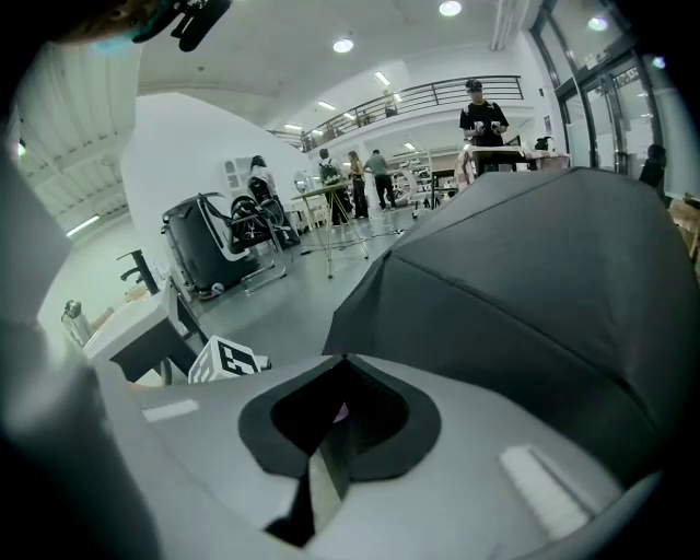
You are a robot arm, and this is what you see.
Query: Depth of the surface at (261, 241) from the viewer? (Unit: m) Roughly is fine.
Result: 1.4 m
Query: What's the depth of the black cart at (213, 253) in this frame? (Unit: m) Roughly is fine.
Result: 1.5 m
Query: Is the separation between the surface at (276, 195) and the camera under 1.6 m? Yes or no?
Result: no
Query: What distance is the surface at (253, 140) from the camera at? (Unit: m) Roughly is fine.
Result: 2.6 m
